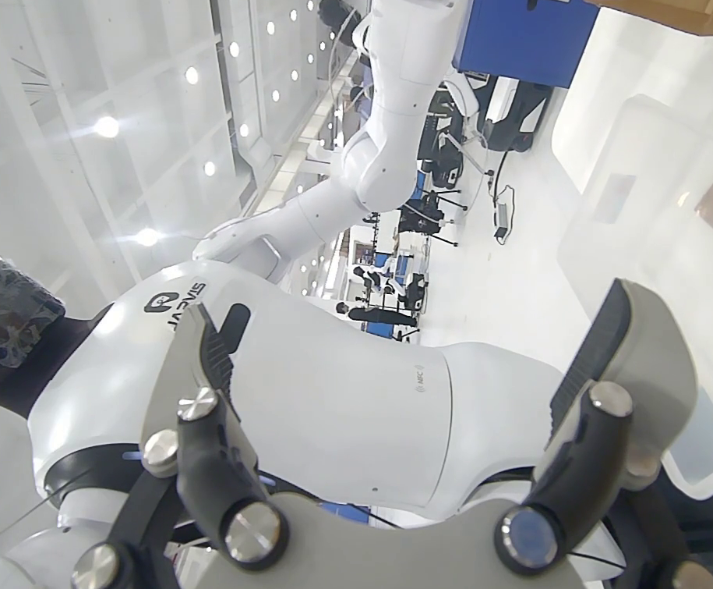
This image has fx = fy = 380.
Q1. Along the optical axis, what's the offset from point <481, 484> to point <75, 101>?
(A) 103.4 cm (B) 279.8 cm (C) 170.1 cm (D) 460.4 cm
A1. B

Q2. camera to point <399, 112> distance pls
(A) 50.2 cm (B) 33.5 cm
A2. A

Q3. Need the camera-distance difference: point <302, 66> minus point <269, 407>.
(A) 139.6 cm (B) 284.6 cm (C) 580.2 cm (D) 68.5 cm
A3. C

Q4. How far is point <607, 336> located from point <481, 484>?
(A) 89.3 cm (B) 42.6 cm (C) 20.3 cm (D) 187.2 cm
A4. B

Q5. Is point <607, 336> more than 4 cm from where the picture was taken?
(A) Yes (B) No
A5. A

Q6. Can you tell how far point <266, 434> is from the camera?
(A) 9.0 cm (B) 40.0 cm (C) 19.0 cm (D) 4.3 cm
A6. B

Q7. Please give distance of point <75, 101> from point <266, 434>.
(A) 196.1 cm (B) 1822.0 cm (C) 866.7 cm (D) 412.2 cm
A7. D

